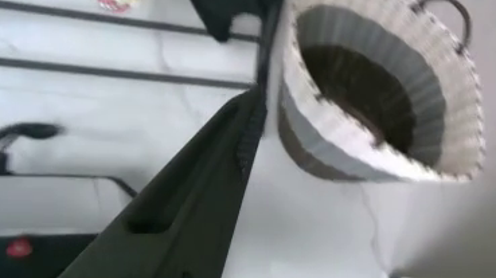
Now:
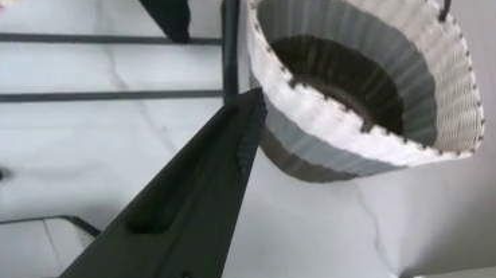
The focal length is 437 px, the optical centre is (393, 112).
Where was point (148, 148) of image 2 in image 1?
[182, 128]
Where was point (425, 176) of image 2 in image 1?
[426, 188]
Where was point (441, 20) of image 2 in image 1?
[458, 53]
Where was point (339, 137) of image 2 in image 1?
[353, 147]
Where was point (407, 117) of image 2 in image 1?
[417, 133]
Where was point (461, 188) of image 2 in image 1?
[459, 203]
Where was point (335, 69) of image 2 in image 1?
[358, 77]
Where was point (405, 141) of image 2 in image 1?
[410, 161]
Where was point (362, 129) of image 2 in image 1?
[373, 144]
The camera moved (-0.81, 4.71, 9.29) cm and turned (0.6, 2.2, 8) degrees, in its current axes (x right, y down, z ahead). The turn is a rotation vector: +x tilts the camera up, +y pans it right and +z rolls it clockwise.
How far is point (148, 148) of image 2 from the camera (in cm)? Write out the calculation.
Match in image 1: (182, 128)
Lens distortion: small
With the camera's turn undone = (182, 128) rotated by (-0.6, -2.2, -8) degrees = (166, 164)
Disparity in x = 166 - 148 = 18 px
Pixels from centre = 166 - 393 = -227 px
Depth = (focal length * move right - pixels from centre * move ahead) / disparity = (437 * (-0.81) - (-227) * 9.29) / 18 = (-353.97 - (-2108.83)) / 18 = 1754.86 / 18 = 97.5 cm
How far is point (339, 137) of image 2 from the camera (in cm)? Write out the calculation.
Match in image 1: (353, 147)
Lens distortion: small
With the camera's turn undone = (353, 147) rotated by (-0.6, -2.2, -8) degrees = (342, 158)
Disparity in y = 158 - 137 = 21 px
Pixels from centre = 158 - 112 = 46 px
Depth = (focal length * move down - pixels from centre * move ahead) / disparity = (437 * 4.71 - 46 * 9.29) / 21 = (2058.27 - 427.34) / 21 = 1630.93 / 21 = 77.7 cm
